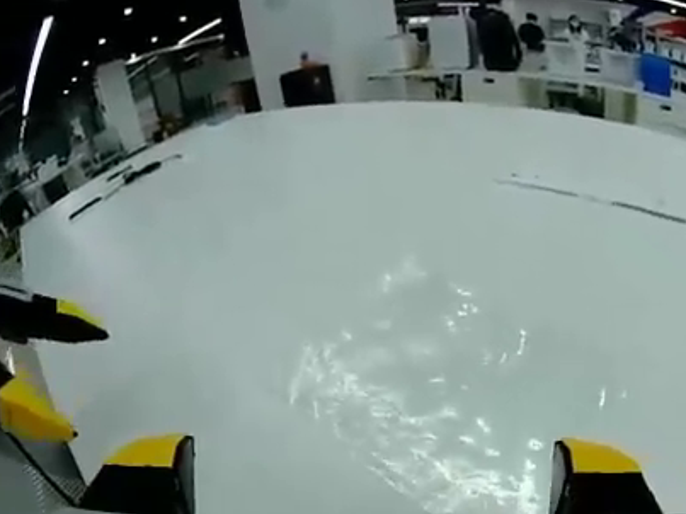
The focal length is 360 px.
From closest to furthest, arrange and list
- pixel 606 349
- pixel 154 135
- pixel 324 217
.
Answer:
pixel 606 349 < pixel 324 217 < pixel 154 135

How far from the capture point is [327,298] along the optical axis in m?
0.316

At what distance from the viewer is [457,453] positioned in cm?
17.3

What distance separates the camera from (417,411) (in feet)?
0.670

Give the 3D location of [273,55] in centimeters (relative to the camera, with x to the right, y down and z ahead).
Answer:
(-53.3, -147.3, 229.7)

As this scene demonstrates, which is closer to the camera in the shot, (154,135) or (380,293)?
(380,293)

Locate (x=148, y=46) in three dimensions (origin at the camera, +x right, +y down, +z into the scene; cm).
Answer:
(-289.9, -307.4, 403.6)

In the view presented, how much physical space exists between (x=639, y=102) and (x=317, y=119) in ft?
6.102

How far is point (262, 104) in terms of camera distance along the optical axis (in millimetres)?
2543

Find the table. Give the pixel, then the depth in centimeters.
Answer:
(506,225), 36.7 centimeters

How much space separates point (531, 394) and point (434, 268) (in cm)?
15.6

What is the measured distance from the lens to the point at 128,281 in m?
0.417

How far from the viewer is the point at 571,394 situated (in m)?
0.184

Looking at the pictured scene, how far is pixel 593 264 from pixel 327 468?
0.292 metres

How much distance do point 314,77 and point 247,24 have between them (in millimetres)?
783

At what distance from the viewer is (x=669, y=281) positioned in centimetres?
23.5

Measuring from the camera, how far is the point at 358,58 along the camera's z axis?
88.16 inches

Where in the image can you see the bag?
(421, 395)
